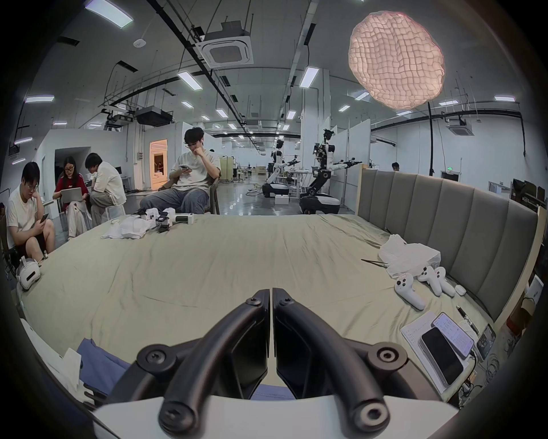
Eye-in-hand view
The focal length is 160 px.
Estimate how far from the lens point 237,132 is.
22.5 feet
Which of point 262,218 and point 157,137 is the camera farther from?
point 157,137
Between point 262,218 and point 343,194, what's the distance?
9.8 feet
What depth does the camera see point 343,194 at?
11.3 feet
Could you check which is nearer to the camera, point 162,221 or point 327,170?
point 162,221
